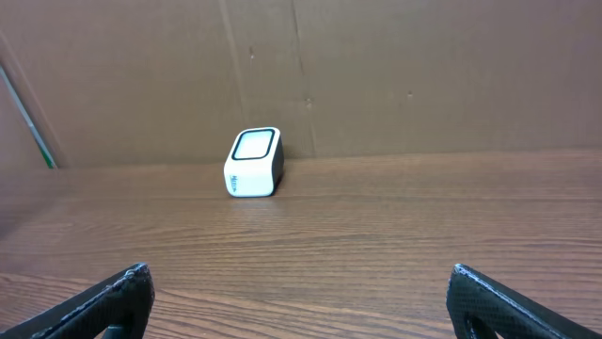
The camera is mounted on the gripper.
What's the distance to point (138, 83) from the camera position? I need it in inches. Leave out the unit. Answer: 28.7
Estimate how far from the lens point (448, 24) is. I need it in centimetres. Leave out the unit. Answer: 50.0
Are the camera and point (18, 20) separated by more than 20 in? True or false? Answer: True.
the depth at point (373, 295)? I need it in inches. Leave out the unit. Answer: 12.5
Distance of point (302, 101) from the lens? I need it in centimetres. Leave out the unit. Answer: 63.0
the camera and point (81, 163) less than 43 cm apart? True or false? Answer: False.
